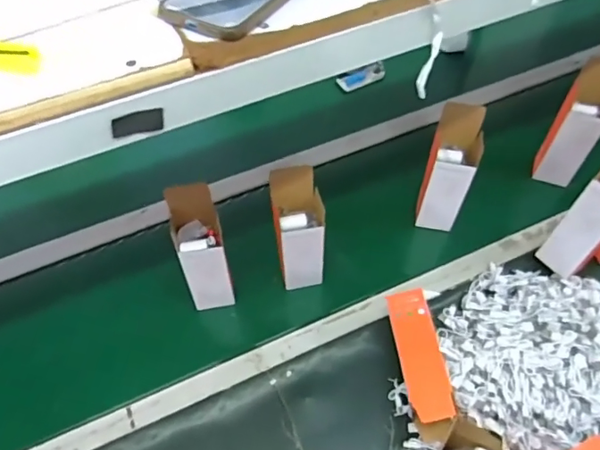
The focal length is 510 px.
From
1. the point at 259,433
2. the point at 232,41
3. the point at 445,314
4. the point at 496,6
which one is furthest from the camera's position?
the point at 445,314

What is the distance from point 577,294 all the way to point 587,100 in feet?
1.074

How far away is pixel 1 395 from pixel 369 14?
0.911m

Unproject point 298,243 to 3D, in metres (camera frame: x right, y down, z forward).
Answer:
(-0.002, 0.027, 0.752)

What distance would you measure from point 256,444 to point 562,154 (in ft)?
2.338

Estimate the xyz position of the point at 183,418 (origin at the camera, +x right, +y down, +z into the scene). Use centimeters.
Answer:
(-17.0, 28.2, 74.0)

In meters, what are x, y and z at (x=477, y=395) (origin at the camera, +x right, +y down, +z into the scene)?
(0.254, 0.245, 0.728)

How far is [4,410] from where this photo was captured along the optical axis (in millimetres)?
905

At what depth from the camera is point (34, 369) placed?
91.9 cm

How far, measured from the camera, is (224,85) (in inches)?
15.81

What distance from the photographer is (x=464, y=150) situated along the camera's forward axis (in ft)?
2.654

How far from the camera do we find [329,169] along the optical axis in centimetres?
99.1

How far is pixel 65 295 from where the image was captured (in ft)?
3.036

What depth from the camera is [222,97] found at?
40.3cm

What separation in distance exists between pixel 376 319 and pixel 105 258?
49.1 cm

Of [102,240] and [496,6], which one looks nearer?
[496,6]

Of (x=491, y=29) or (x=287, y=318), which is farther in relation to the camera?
(x=491, y=29)

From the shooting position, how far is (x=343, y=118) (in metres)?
1.182

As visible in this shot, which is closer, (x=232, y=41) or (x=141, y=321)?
(x=232, y=41)

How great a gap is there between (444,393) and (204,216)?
40.8 centimetres

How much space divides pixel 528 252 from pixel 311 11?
657 mm

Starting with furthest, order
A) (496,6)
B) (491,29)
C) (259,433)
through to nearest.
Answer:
(491,29), (259,433), (496,6)

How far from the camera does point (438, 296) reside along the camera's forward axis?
859 mm
